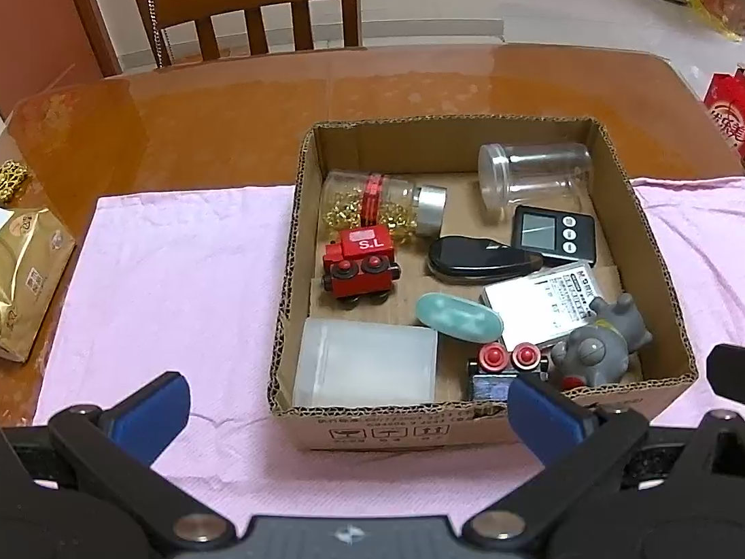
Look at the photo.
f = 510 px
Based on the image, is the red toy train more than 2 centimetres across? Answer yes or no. yes
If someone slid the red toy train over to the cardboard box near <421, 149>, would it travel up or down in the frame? up
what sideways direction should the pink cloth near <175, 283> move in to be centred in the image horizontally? right
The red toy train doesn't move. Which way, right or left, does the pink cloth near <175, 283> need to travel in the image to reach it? right
